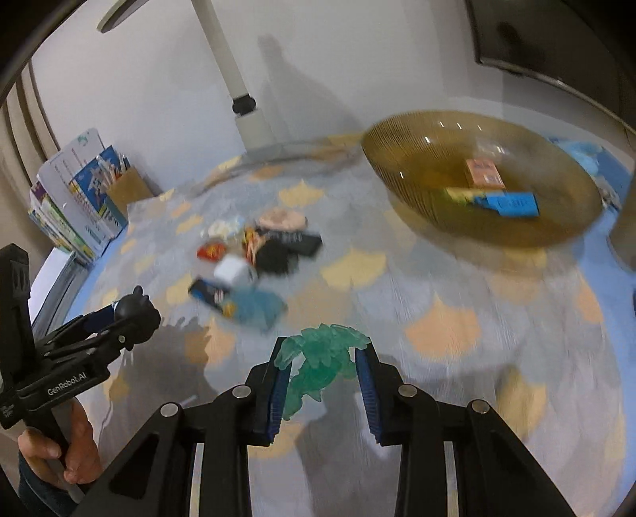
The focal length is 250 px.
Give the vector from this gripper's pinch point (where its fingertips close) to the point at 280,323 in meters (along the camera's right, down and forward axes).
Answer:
(-0.033, -0.003, 0.063)

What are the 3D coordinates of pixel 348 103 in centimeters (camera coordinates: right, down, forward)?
(4.7, -29.6, 32.9)

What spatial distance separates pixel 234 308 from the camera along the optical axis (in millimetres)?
198

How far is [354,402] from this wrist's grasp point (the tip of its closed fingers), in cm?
4.7

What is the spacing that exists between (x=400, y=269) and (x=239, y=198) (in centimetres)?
23.9

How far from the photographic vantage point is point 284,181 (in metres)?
0.314

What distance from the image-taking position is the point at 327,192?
293 millimetres

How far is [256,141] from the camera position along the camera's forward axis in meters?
0.326

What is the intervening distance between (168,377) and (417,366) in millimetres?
209

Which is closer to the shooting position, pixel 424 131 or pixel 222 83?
pixel 424 131

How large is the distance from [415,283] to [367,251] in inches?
2.10

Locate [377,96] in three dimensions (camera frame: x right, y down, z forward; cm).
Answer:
(9.3, -30.2, 31.1)

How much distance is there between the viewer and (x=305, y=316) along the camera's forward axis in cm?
19.1

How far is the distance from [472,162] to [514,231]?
0.594ft

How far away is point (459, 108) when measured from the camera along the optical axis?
0.291 m

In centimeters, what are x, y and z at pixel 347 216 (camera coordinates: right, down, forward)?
(2.9, -6.8, 25.4)

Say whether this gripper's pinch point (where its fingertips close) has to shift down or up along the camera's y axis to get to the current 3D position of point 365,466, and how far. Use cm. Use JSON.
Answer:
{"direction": "down", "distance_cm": 7.4}

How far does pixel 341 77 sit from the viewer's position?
0.293 metres

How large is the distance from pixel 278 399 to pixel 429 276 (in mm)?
155

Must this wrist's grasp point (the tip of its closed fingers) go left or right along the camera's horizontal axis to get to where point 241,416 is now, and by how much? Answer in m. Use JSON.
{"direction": "left", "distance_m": 0.026}

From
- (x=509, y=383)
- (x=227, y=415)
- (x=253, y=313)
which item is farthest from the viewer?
(x=253, y=313)

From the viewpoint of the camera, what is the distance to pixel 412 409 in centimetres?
6.4

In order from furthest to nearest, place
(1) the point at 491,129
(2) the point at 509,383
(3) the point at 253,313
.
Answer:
(1) the point at 491,129
(3) the point at 253,313
(2) the point at 509,383

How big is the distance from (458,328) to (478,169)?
21.1 centimetres

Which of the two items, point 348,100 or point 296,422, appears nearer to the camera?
point 296,422

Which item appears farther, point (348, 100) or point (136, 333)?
point (348, 100)

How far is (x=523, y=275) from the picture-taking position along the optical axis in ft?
0.518
